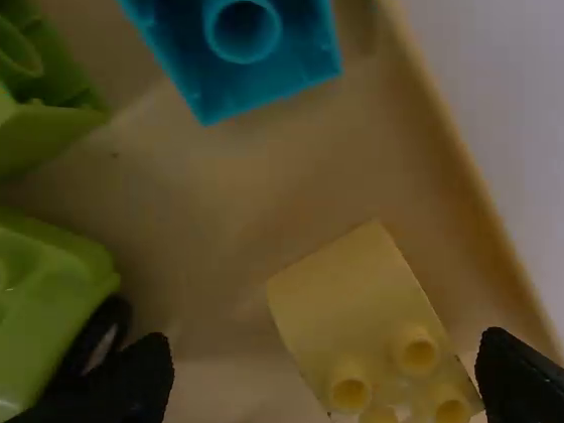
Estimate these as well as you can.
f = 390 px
- From the camera, which is not to the left of the other, the blue brick @ [240, 36] or the pale yellow studded brick @ [344, 293]?
Options: the pale yellow studded brick | the blue brick
- the pale yellow studded brick
- If this shot were displayed unmirrored, unlike a selfie preview, is the pale yellow studded brick @ [344, 293] on the left or right of the blue brick @ [240, 36]?
Options: right | left
- right
- A scan reads the image's pixels row by row starting from the top. Which does it reach first, the blue brick @ [240, 36] or the pale yellow studded brick @ [344, 293]?
Options: the pale yellow studded brick | the blue brick
- the blue brick
